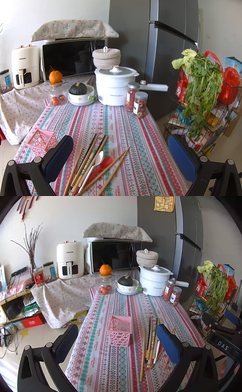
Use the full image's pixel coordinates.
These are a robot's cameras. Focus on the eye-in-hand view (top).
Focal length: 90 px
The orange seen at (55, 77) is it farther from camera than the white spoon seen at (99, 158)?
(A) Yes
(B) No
A
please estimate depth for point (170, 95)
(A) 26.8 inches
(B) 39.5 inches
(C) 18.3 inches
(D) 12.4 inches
B
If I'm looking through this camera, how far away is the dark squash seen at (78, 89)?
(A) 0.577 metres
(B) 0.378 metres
A
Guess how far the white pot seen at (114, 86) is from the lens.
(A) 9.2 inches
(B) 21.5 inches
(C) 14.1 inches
B
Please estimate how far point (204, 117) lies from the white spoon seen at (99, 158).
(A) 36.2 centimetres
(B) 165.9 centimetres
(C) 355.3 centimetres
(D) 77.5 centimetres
A
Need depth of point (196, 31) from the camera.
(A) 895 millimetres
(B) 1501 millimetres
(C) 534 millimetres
A
